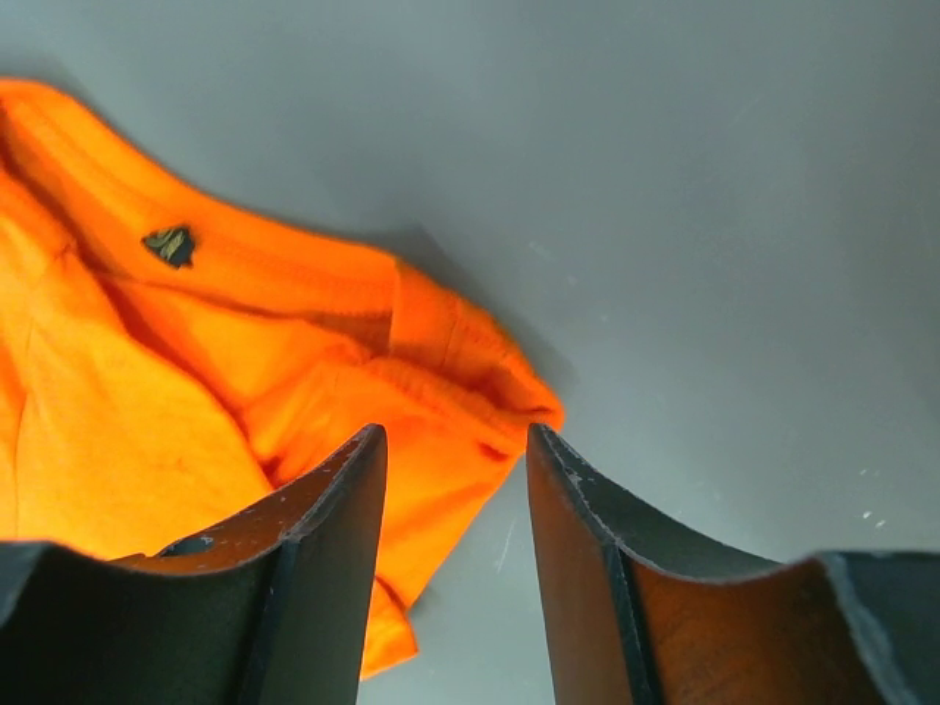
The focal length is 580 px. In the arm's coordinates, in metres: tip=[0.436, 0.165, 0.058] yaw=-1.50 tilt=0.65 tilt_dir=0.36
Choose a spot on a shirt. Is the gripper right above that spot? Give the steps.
Shirt: at (426, 382)
Spot straight below the gripper: (470, 411)
Error right in the image ≈ -0.013 m
Error up in the image ≈ 0.008 m
Image right, in the arm's axes = (cos(yaw), sin(yaw)) = (cos(-1.50), sin(-1.50)) = (0.071, -0.997)
Image up, in the arm's axes = (-sin(yaw), cos(yaw)) = (0.997, 0.071)
Move = error right × image right + error up × image up = -0.013 × (0.071, -0.997) + 0.008 × (0.997, 0.071) = (0.007, 0.014) m
Goal = tip + move = (0.436, 0.165) + (0.007, 0.014) = (0.443, 0.179) m
Length of the move = √(0.007² + 0.014²) = 0.016 m
Lined up (within 0.02 m)? 0.016 < 0.02, so yes
